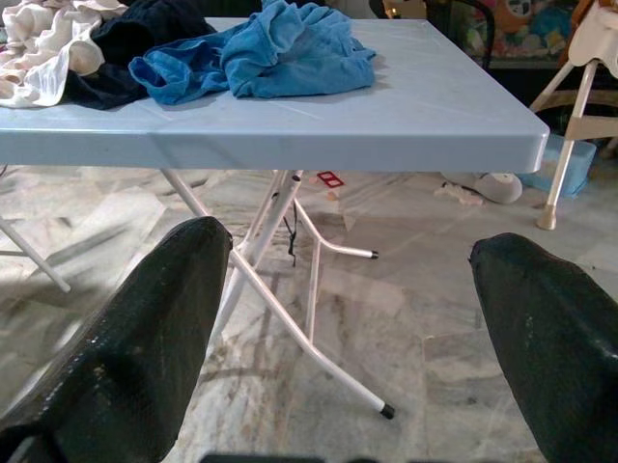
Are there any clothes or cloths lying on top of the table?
Yes, there are.
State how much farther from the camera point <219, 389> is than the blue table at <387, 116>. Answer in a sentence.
The gap is 0.587 m.
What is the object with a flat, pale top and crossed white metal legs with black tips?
It is a folding table.
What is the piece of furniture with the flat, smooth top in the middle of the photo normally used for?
It is normally used for putting things on, or for working or eating at.
